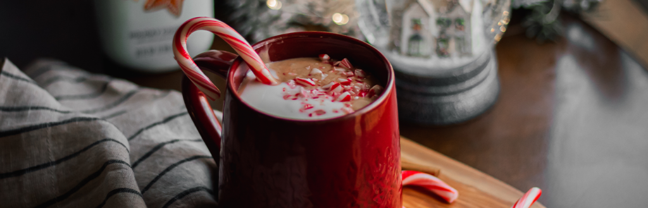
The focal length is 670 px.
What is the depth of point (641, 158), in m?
0.500
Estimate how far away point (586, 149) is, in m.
0.509
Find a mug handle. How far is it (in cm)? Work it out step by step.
Position in the image: (200, 99)
Opposite edges: (211, 50), (212, 156)
Apparent size = √((212 - 211)² + (156 - 50)²) = 106 px
True size ≈ 6.1 cm
Distance = focal length · true size / apparent size = 670 · 6.1 / 106 = 38.6 cm
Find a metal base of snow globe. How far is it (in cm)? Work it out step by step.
Position in the image: (449, 93)
Opposite edges: (398, 105), (498, 79)
Apparent size = √((498 - 398)² + (105 - 79)²) = 103 px
True size ≈ 8.1 cm
Distance = focal length · true size / apparent size = 670 · 8.1 / 103 = 52.7 cm
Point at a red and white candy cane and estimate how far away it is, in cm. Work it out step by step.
Position in the image: (228, 39)
Opposite edges: (173, 39), (275, 80)
Apparent size = √((275 - 173)² + (80 - 39)²) = 110 px
True size ≈ 5.5 cm
Distance = focal length · true size / apparent size = 670 · 5.5 / 110 = 33.5 cm
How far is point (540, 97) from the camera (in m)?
0.561
